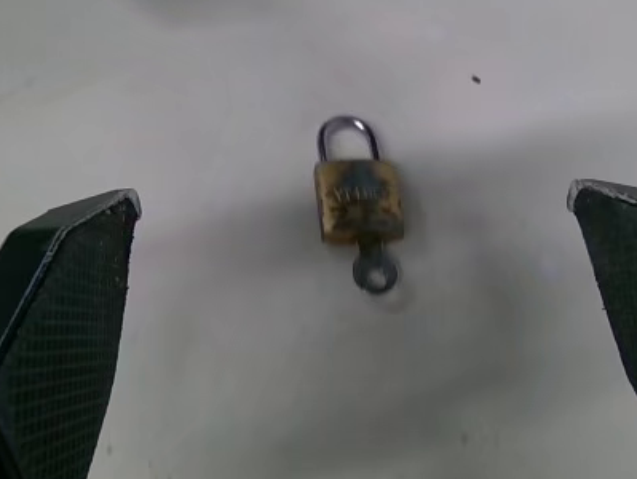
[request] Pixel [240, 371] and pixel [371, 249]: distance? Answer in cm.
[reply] About 5.0 cm.
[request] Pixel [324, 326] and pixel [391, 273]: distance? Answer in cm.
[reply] About 2.4 cm.
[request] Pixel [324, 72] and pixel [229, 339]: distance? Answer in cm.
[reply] About 10.0 cm.
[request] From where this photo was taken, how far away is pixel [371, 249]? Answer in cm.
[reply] The camera is 18.0 cm from pixel [371, 249].
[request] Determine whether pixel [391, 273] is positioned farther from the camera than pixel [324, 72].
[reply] no
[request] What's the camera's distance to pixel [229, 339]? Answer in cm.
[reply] About 16.2 cm.
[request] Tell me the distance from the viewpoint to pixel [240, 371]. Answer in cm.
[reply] 15.9 cm or so.
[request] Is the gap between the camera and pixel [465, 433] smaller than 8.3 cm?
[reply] no
